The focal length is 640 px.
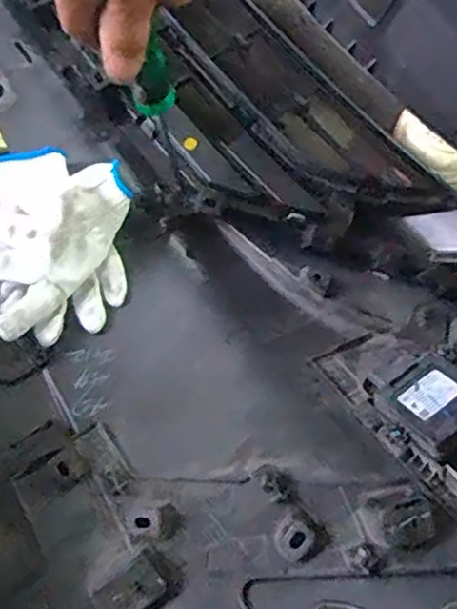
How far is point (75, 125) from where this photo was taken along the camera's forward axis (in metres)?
0.658

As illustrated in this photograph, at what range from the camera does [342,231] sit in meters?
0.592

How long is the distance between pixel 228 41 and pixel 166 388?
35.5 cm

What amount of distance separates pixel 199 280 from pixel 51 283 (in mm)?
132

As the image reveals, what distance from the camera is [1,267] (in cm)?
59.1

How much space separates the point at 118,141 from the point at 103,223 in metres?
0.110

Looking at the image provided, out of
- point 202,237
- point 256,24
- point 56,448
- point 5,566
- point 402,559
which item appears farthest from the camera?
point 256,24

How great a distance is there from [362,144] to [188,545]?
1.331 feet

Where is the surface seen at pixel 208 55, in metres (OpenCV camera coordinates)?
(-0.020, -0.245, 0.637)

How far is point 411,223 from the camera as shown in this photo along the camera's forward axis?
1.945 feet

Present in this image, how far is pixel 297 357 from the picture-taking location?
1.774ft

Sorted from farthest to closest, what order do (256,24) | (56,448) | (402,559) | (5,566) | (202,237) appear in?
(256,24), (202,237), (56,448), (5,566), (402,559)

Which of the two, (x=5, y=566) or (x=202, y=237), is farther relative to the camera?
(x=202, y=237)

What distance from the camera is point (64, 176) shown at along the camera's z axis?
0.601 meters

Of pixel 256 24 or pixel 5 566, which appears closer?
pixel 5 566

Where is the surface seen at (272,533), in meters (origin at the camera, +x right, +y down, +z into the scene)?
(0.030, 0.156, 0.437)

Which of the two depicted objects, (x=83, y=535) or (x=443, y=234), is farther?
(x=443, y=234)

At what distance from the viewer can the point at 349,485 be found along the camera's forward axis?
45.1cm

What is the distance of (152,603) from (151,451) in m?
0.122

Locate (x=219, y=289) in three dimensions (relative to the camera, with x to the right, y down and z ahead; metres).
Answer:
(-0.008, -0.014, 0.583)

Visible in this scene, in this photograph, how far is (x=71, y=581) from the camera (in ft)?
1.491

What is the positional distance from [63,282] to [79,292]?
2.7 centimetres

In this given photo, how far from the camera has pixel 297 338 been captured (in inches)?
21.85
